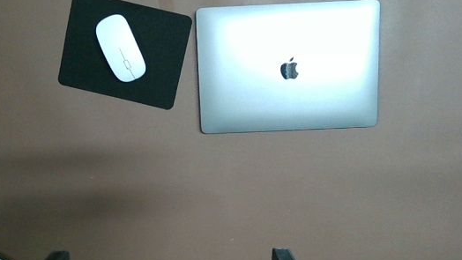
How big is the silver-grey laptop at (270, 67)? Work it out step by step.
Physical size ≈ 30.2 cm
Edges: (198, 71), (378, 62)
Size in pixels = sqrt((378 - 198)^2 + (71 - 62)^2) = 180 px
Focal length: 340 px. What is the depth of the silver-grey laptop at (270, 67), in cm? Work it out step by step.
Depth = focal length * physical size / size in pixels = 340 * 30.2 / 180 = 57.0 cm
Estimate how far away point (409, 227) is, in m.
0.615
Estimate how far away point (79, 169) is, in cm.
62.0
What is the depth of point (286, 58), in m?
0.573
